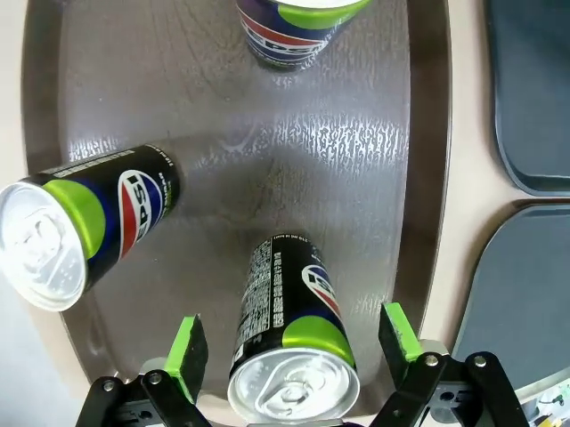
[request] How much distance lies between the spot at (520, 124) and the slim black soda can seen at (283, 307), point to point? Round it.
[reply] 9 in.
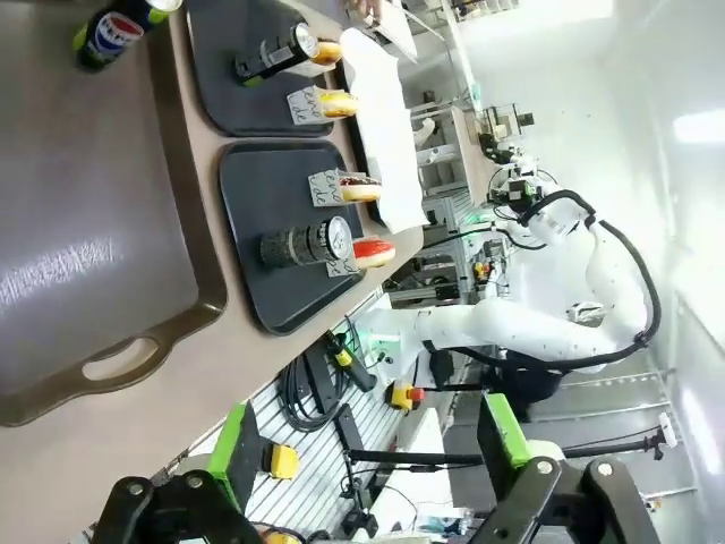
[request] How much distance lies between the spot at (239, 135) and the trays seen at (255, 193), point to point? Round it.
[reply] 3 in.
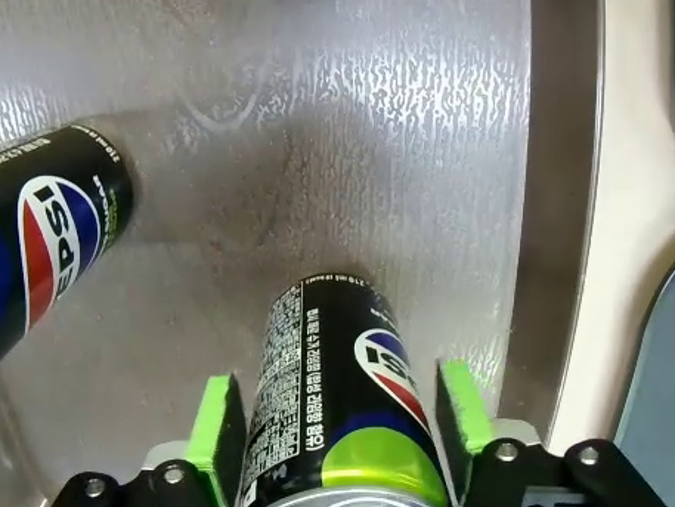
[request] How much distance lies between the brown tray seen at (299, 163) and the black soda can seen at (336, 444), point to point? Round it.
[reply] 5 in.
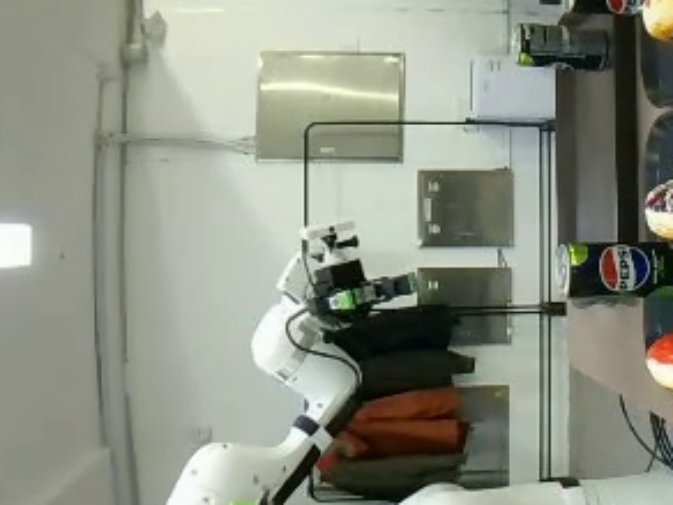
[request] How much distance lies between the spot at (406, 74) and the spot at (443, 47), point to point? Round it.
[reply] 7 in.
